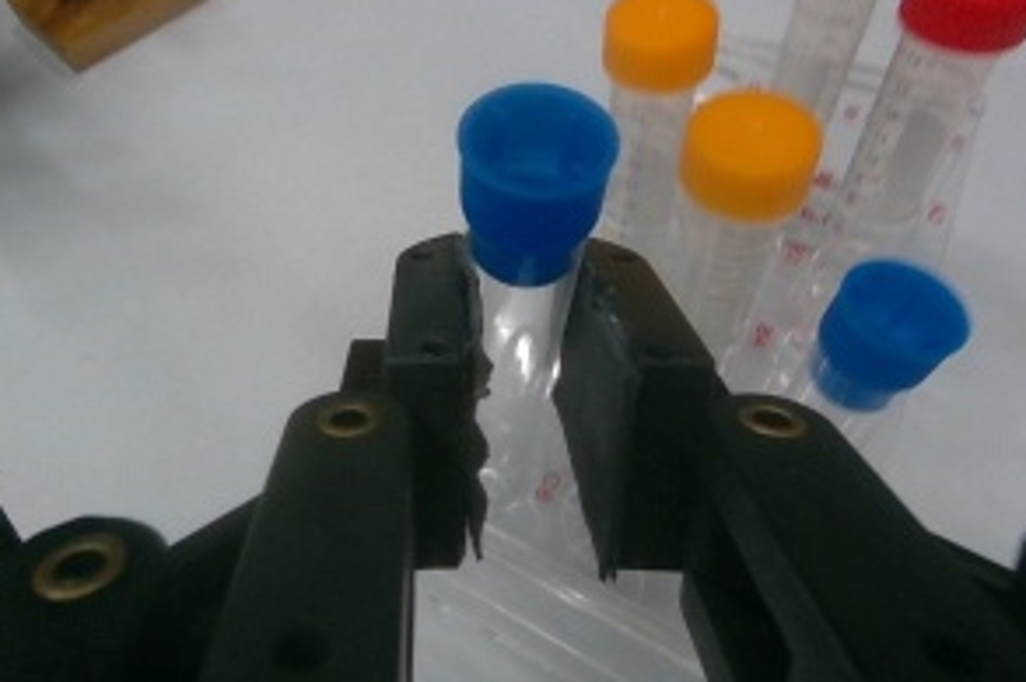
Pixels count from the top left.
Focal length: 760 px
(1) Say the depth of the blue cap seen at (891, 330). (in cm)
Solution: About 10.1 cm
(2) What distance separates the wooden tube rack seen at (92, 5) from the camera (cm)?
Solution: About 36.3 cm
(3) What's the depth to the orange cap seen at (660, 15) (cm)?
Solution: About 14.0 cm
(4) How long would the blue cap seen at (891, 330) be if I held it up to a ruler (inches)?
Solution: About 0.9 in
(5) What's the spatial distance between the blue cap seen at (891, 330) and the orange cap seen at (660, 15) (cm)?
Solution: About 7.0 cm
